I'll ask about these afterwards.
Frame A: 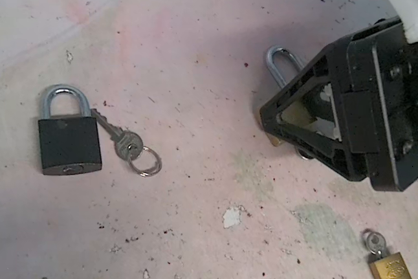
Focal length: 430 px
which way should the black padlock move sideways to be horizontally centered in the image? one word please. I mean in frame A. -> right
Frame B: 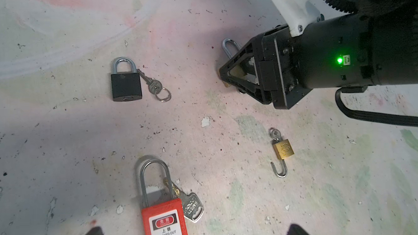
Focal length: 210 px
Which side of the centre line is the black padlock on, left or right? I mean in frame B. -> left
